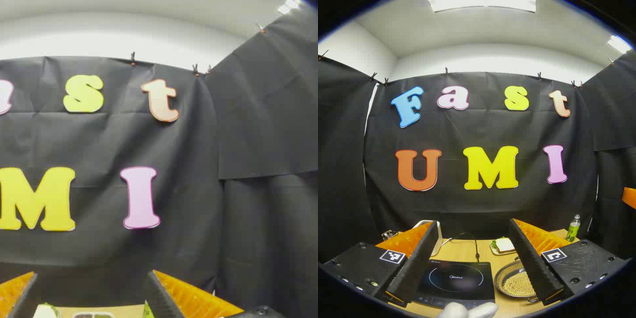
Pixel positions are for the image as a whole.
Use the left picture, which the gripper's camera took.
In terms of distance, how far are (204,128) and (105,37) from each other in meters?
0.872

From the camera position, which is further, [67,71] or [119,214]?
[67,71]

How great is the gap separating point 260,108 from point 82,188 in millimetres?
904

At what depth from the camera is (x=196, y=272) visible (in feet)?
3.028

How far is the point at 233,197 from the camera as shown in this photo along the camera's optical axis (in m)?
0.983

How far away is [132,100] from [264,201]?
0.805 metres

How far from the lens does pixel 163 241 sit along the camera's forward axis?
907mm

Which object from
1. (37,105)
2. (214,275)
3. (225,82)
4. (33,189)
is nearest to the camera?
(33,189)

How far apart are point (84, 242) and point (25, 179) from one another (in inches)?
15.71

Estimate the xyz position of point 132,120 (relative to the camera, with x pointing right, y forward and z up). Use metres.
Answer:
(-0.115, 0.987, 0.205)

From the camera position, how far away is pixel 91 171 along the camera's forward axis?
2.850 ft

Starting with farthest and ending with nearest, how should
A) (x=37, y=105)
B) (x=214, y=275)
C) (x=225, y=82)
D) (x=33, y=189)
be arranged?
(x=225, y=82) → (x=214, y=275) → (x=37, y=105) → (x=33, y=189)

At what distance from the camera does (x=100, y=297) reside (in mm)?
737

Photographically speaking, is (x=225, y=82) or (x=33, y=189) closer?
(x=33, y=189)

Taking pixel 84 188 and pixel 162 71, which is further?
pixel 162 71

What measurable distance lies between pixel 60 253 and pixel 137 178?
50.1 cm

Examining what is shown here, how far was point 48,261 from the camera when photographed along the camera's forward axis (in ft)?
2.287

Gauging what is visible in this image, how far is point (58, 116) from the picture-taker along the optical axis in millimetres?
887

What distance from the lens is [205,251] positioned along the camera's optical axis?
3.149 ft

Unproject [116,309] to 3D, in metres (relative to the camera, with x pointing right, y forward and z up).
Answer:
(-0.118, 0.624, -0.655)

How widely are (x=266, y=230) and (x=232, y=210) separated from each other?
21.9 centimetres

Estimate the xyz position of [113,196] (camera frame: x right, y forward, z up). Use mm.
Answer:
(-190, 878, -179)

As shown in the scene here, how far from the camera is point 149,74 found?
1.117 m
